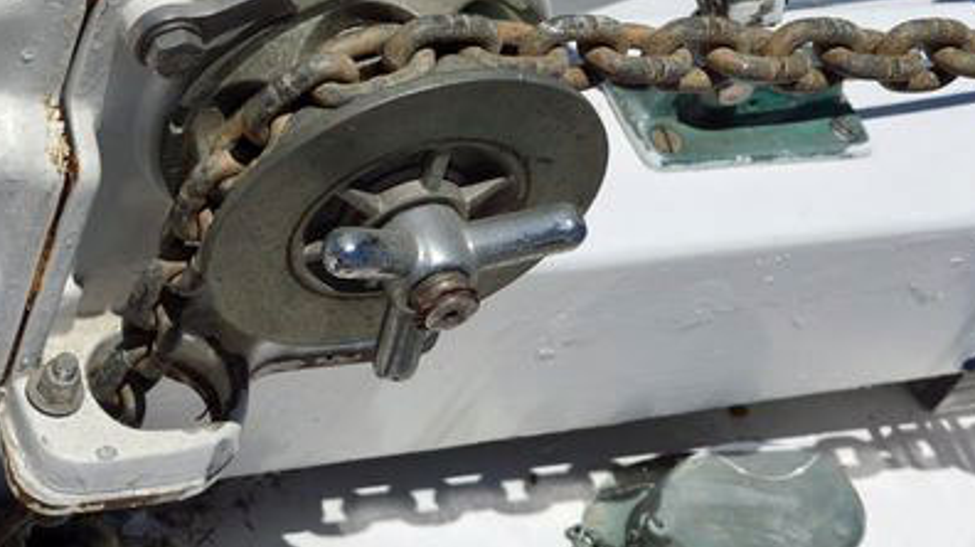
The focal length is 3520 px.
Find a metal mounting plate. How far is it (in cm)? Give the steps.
Location: (739, 129)
Endpoints: (624, 124), (867, 131)
Size in pixels = √((867 - 624)² + (131 - 124)²) = 243 px
Actual size ≈ 10.2 cm
Distance = focal length × actual size / size in pixels = 3520 × 10.2 / 243 = 147.8 cm
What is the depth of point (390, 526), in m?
1.52
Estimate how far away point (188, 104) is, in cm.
120.3
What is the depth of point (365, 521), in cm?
151.7
